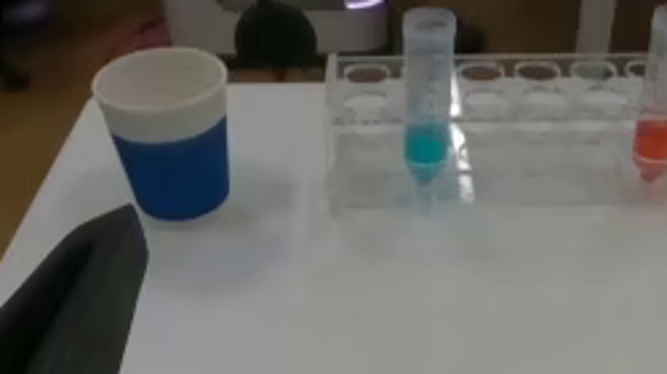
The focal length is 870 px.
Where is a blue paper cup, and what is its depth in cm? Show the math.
Pixel: (158, 89)
Endpoints: (159, 49), (164, 217)
Size in the image = sqrt((164 - 159)^2 + (217 - 49)^2) = 168 px
Actual size ≈ 10.2 cm
Depth = focal length * actual size / size in the image = 870 * 10.2 / 168 = 52.8 cm
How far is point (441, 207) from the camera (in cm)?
56.1
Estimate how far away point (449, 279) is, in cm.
50.7
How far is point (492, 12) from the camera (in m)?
2.500
